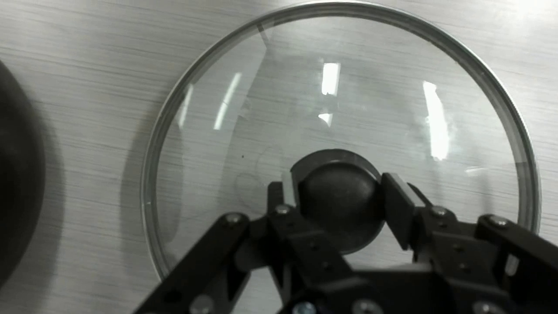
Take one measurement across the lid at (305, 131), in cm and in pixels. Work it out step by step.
Actual span ≈ 23.0 cm
Edges: (147, 150), (514, 106)
Span in the image = √((514 - 147)² + (150 - 106)²) = 370 px
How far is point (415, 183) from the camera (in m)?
0.251
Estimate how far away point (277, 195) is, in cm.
14.6
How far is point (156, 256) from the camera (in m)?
0.213
